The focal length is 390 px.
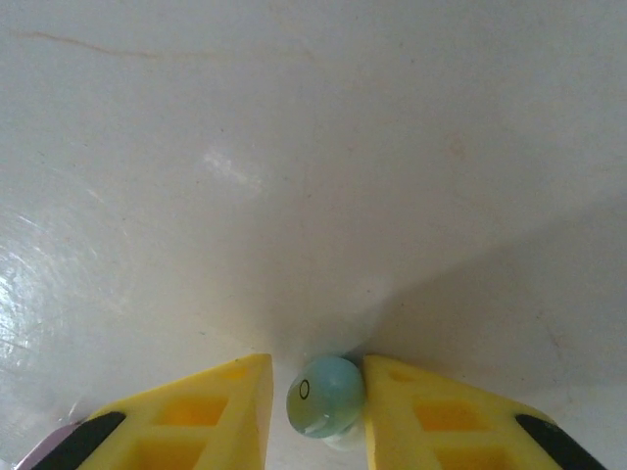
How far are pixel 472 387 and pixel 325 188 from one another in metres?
0.05

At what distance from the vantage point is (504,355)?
0.08 m

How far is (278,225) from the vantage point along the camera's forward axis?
0.251ft

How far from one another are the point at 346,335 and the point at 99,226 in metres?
0.06

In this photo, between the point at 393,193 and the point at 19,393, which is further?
the point at 19,393

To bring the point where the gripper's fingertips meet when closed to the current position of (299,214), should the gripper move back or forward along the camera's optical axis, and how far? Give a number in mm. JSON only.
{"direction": "back", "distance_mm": 20}

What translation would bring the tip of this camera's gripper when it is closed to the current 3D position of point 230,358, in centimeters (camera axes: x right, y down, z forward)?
(-2.3, -0.1, 0.7)

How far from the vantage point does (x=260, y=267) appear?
83 mm

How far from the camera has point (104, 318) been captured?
10.6 centimetres

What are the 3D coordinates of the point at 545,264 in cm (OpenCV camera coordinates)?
(4.1, 0.5, 6.7)

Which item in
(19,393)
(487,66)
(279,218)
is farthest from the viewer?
(19,393)

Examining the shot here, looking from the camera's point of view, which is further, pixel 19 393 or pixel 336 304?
pixel 19 393

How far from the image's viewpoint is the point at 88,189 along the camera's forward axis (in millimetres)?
84

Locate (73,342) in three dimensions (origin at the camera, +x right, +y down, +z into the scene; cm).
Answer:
(-7.3, 3.3, 11.6)

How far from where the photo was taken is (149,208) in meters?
0.08

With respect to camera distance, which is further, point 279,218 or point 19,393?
point 19,393

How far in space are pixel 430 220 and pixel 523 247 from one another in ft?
0.05

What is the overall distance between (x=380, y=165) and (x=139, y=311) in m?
0.07

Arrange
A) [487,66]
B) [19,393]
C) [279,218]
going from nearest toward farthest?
1. [487,66]
2. [279,218]
3. [19,393]

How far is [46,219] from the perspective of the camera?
0.09m

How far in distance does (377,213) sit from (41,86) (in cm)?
6.9

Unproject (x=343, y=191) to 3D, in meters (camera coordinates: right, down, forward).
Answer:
(0.006, -0.008, 0.069)

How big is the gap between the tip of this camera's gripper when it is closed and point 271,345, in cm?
1.3

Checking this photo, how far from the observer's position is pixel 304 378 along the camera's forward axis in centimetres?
8.3

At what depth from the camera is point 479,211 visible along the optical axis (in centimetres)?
6.5

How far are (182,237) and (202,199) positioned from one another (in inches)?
0.46

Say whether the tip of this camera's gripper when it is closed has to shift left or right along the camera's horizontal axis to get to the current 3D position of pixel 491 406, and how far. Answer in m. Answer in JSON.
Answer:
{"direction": "right", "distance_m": 0.030}
